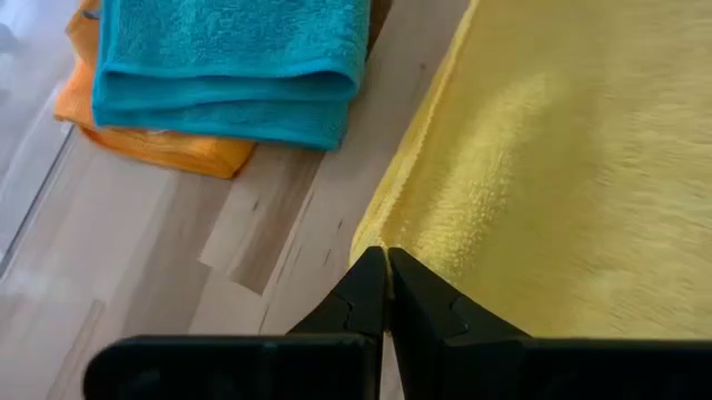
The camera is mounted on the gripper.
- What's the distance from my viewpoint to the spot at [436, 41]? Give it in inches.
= 7.6
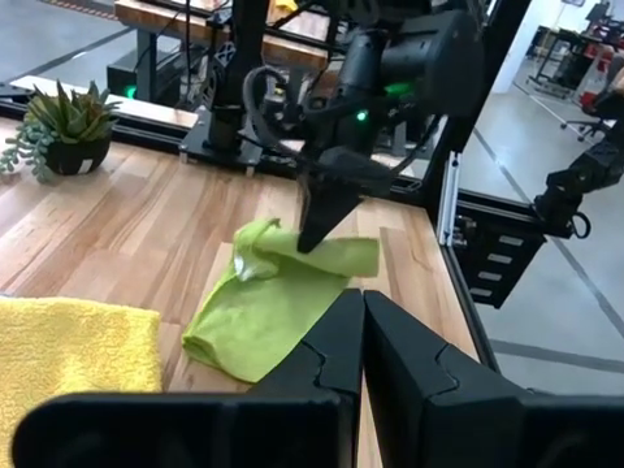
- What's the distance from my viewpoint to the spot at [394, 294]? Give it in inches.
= 21.1
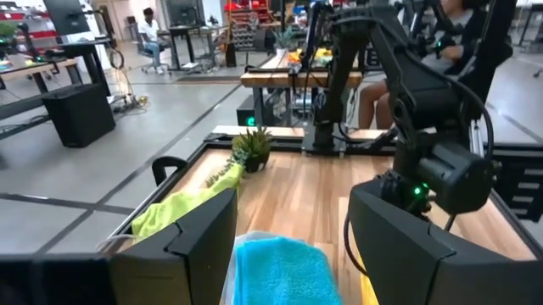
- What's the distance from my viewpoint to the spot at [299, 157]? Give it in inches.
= 31.8
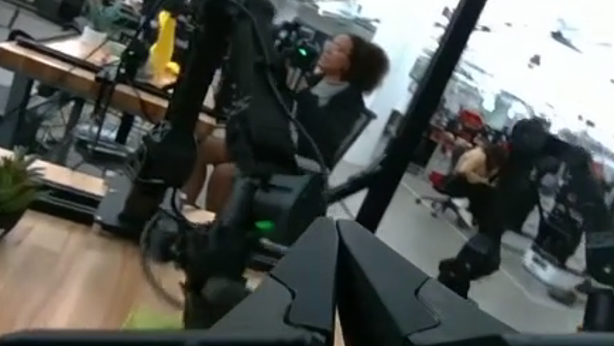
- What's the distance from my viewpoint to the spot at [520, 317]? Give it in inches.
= 148.7
